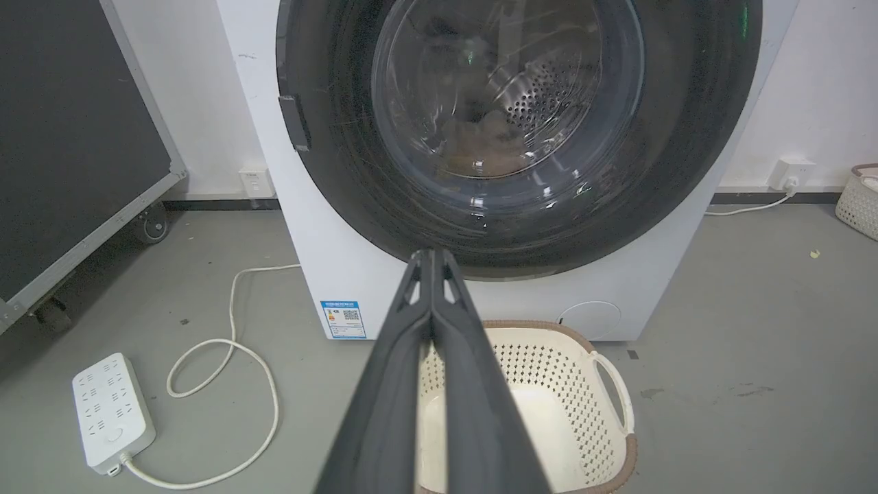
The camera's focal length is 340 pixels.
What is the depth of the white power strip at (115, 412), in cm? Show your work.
Real size ≈ 11.3 cm
Edges: (79, 426), (144, 403)
Size in the image = sqrt((144 - 79)^2 + (426 - 403)^2) = 69 px
Distance from the camera = focal length * real size / size in the image = 340 * 11.3 / 69 = 55.7 cm
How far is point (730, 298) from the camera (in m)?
0.759
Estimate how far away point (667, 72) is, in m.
0.335
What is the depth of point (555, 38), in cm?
37.3
